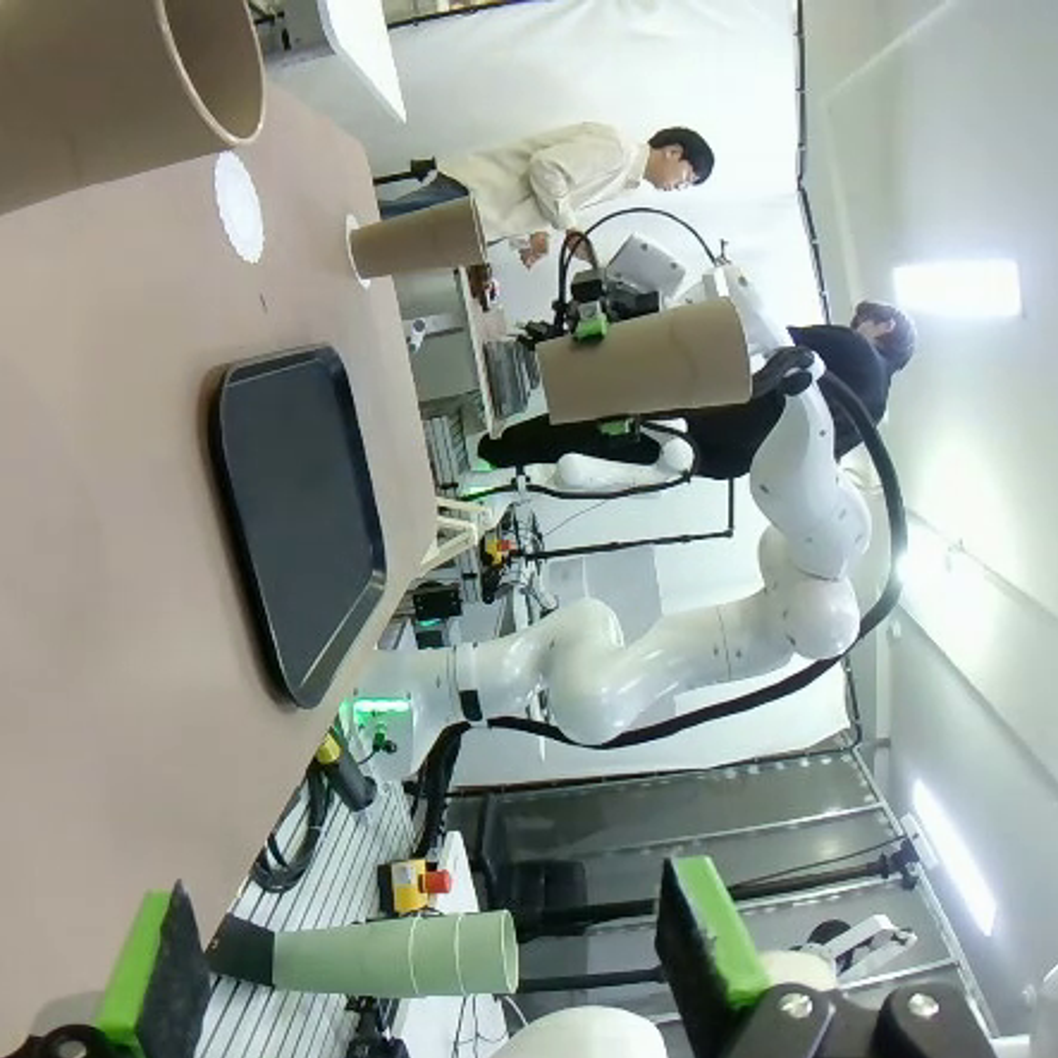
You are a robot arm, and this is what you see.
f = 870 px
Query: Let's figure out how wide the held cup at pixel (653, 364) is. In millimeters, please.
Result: It measures about 77 mm.
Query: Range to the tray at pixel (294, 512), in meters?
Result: Around 0.742 m.
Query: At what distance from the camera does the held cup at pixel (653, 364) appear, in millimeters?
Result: About 638 mm from the camera.
